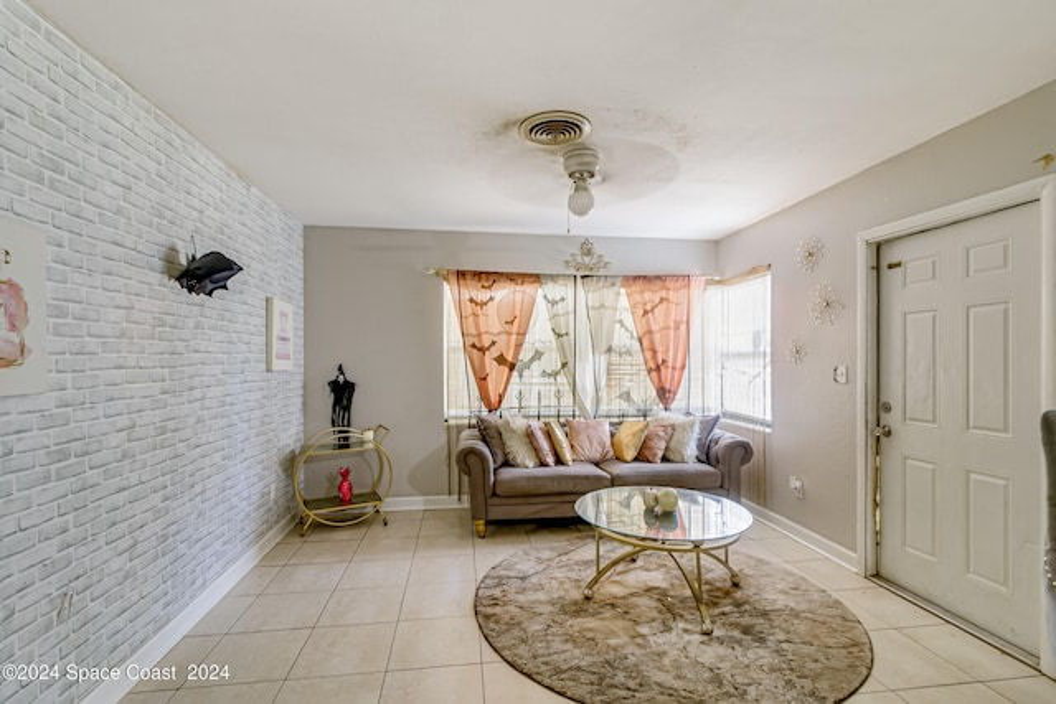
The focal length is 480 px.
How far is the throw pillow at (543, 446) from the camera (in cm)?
398.2
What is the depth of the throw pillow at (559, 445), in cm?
403.9
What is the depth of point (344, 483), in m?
3.928
